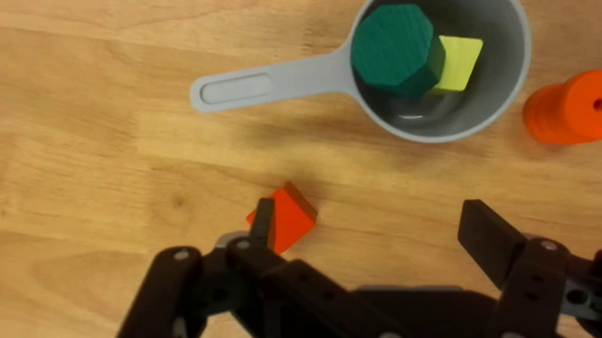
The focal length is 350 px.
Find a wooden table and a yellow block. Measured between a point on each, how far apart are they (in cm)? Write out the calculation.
Wooden table: at (70, 164), depth ≈ 25.7 cm
Yellow block: at (460, 60), depth ≈ 18.5 cm
Gap across the image ≈ 26.2 cm
Depth gap = 25.7 - 18.5 = 7.2 cm
Total distance = sqrt(gap across the image^2 + depth gap^2) = sqrt(26.2^2 + 7.2^2) = 27.2 cm
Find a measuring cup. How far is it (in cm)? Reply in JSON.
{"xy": [489, 94], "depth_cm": 18.5}
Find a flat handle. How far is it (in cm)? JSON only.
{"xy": [282, 81], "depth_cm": 17.6}
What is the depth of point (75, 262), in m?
0.27
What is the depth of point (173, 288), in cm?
9.2
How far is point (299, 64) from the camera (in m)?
0.17
